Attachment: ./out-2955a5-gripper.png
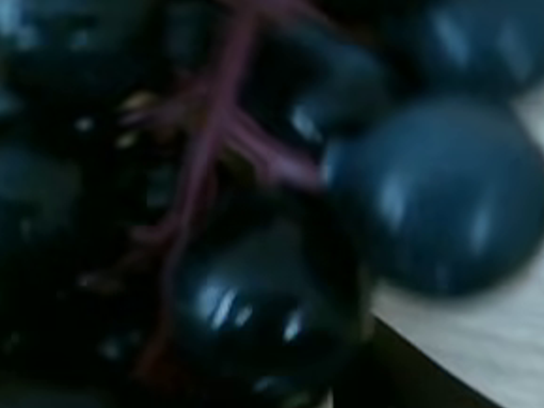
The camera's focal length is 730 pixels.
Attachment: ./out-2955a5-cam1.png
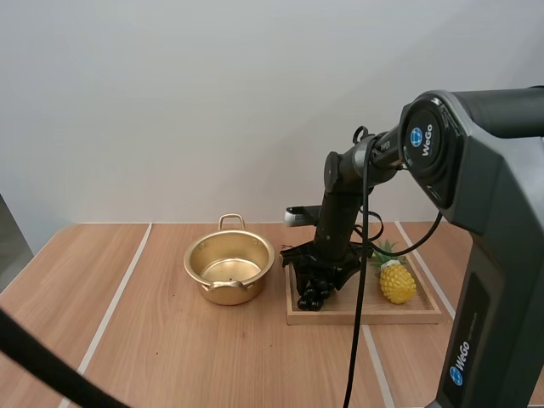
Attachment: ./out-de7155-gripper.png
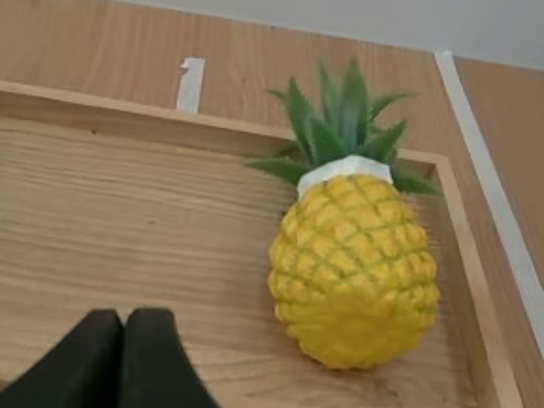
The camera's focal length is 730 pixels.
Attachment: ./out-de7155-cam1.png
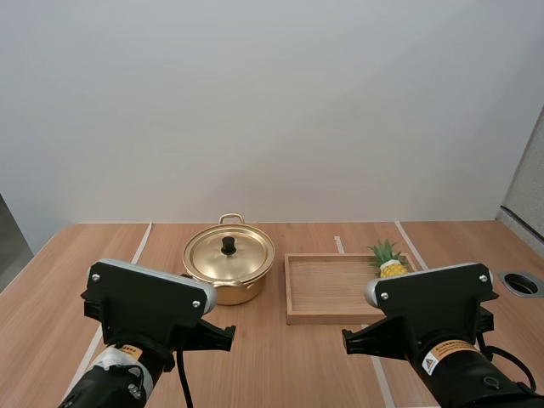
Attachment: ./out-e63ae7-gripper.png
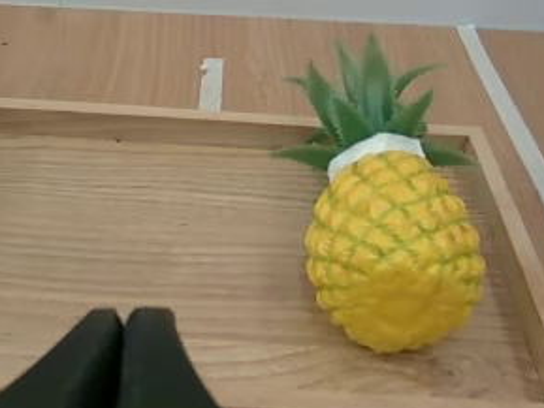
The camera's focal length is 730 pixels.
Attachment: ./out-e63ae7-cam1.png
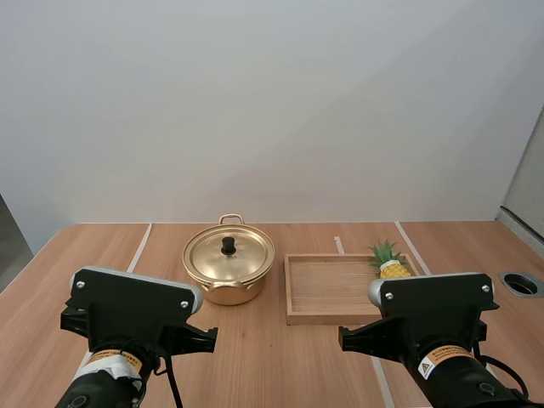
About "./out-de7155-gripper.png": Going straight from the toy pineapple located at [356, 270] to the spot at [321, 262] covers 0.5 in.
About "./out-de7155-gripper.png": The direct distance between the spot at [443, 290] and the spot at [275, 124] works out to 5.3 in.
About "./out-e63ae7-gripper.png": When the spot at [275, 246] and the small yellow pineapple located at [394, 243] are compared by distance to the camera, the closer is the small yellow pineapple located at [394, 243].
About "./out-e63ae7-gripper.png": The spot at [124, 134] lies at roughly 13.6 in from the camera.
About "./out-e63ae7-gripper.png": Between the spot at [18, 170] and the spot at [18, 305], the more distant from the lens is the spot at [18, 170].
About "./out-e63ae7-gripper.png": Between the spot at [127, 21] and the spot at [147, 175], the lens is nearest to the spot at [147, 175].
